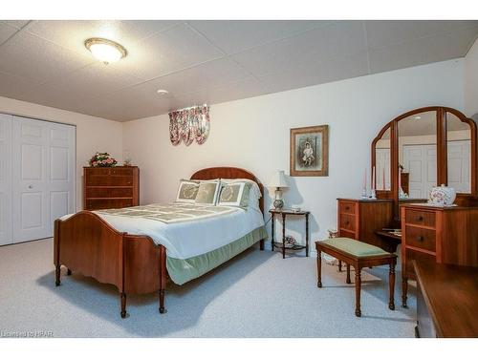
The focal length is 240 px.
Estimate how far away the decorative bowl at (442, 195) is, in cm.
195.9
